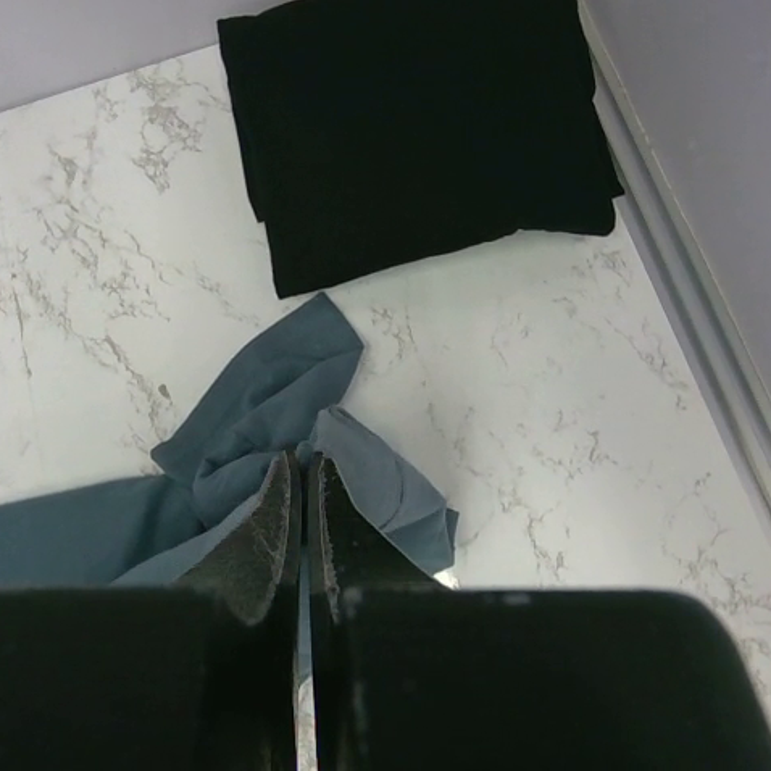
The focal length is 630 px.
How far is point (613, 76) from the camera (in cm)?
58.0
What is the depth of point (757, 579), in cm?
44.5
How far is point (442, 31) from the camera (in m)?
0.494
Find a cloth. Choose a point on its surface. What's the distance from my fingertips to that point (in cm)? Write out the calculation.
Where the fingertips would meet: at (306, 473), depth ≈ 14.9 cm
Cloth: at (412, 126), depth ≈ 49.1 cm
Ahead = object depth - fingertip depth = 49.1 - 14.9 = 34.2 cm
Right of the fingertips ≈ 7.8 cm
Down from the fingertips ≈ -22.3 cm
Straight-line distance = √(ahead² + right² + down²) = √(34.2² + 7.8² + (-22.3)²) = 41.6 cm
